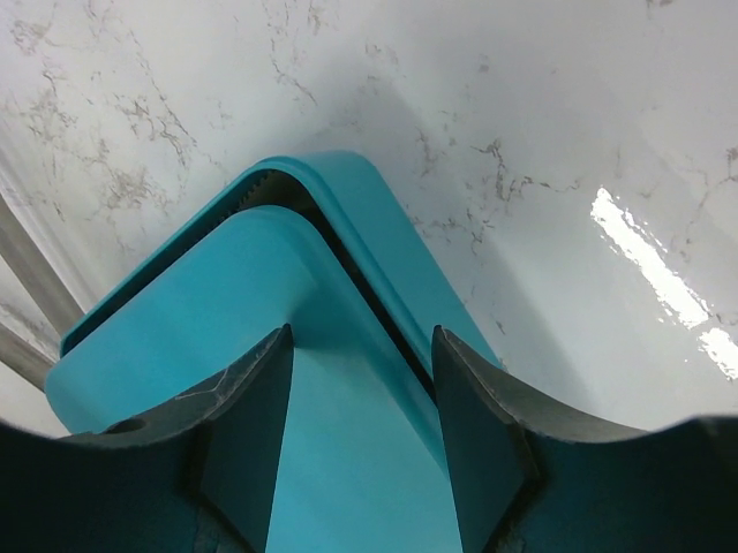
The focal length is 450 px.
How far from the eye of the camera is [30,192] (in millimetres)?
290

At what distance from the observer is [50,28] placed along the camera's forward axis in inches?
9.69

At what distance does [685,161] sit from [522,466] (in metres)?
0.147

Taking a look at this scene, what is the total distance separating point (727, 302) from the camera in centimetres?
16.5

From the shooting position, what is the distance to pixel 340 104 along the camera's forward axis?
0.650 ft

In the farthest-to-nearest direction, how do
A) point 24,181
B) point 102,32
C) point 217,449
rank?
point 24,181 → point 102,32 → point 217,449

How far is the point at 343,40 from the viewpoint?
190 mm

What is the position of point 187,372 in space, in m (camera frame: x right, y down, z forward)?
(-0.073, 0.039, 0.183)

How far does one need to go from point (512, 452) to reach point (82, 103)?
28.9 cm

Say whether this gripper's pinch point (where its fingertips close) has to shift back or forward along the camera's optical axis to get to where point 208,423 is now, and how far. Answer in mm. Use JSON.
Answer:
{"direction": "back", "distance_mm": 74}

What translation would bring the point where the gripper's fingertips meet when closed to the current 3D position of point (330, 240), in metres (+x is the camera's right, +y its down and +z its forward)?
(-0.010, -0.033, 0.003)

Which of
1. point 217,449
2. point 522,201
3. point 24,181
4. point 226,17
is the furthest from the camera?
point 24,181

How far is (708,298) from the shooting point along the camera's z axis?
167mm

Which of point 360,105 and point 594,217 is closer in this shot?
point 594,217

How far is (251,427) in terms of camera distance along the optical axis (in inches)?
3.76

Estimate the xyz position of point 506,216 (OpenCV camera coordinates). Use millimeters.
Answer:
(58, -25, 186)

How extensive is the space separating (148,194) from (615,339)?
0.811ft

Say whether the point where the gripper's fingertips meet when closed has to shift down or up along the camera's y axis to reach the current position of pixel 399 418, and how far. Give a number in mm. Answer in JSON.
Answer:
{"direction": "down", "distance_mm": 25}

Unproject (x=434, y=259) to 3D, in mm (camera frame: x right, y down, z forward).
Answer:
(30, -8, 202)

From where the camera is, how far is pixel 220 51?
21.2cm

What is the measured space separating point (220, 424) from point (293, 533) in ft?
0.436

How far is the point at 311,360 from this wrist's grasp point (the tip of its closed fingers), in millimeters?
19

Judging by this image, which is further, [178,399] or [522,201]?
[522,201]

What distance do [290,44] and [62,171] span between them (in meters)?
0.174

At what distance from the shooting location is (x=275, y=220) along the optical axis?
15.0 centimetres

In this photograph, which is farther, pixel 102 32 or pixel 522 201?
pixel 102 32
